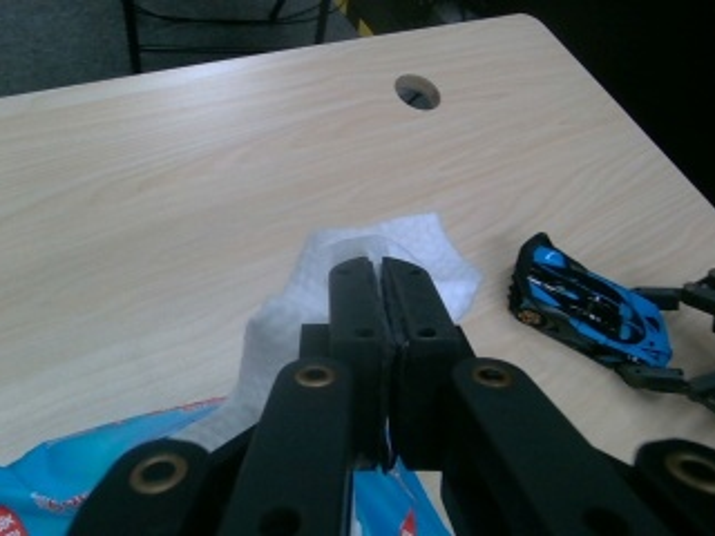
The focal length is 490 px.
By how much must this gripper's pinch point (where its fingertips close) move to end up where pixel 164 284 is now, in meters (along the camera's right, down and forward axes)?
(-0.134, 0.004, 0.207)

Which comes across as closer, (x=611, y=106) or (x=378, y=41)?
(x=378, y=41)

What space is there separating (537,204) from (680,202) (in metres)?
0.184

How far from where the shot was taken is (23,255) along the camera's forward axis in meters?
0.301

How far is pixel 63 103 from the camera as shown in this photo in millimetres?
362

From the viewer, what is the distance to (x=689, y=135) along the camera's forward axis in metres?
0.711

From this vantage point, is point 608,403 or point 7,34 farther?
point 7,34

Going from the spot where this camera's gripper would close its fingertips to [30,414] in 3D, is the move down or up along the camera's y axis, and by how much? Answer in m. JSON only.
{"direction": "down", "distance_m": 0.076}

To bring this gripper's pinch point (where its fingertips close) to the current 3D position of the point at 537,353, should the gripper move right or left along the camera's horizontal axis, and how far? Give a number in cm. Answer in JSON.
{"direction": "right", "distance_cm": 13.6}

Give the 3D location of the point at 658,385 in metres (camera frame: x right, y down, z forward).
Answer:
(0.224, 0.088, 0.374)

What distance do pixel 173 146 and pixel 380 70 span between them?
8.93 inches

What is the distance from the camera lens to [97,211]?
330 millimetres

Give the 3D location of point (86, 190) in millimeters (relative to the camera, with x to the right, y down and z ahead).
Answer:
(-194, -55, 335)

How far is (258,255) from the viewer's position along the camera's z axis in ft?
1.155

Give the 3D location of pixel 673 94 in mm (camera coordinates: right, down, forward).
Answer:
(450, -248, 716)

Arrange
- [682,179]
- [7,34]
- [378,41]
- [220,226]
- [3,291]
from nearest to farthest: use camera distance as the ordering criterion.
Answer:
[3,291] < [220,226] < [378,41] < [682,179] < [7,34]

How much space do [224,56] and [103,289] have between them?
1.214 metres

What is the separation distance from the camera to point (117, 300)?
12.08 inches

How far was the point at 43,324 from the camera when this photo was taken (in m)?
0.286

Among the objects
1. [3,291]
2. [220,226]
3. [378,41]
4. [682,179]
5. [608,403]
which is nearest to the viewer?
[3,291]

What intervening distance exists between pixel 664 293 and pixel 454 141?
221mm

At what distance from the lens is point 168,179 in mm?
359

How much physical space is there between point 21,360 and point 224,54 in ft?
4.149

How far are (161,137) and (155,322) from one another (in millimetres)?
156

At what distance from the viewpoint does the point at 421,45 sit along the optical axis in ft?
1.722

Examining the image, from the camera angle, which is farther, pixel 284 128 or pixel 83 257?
pixel 284 128

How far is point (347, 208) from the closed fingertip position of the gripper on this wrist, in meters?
0.287
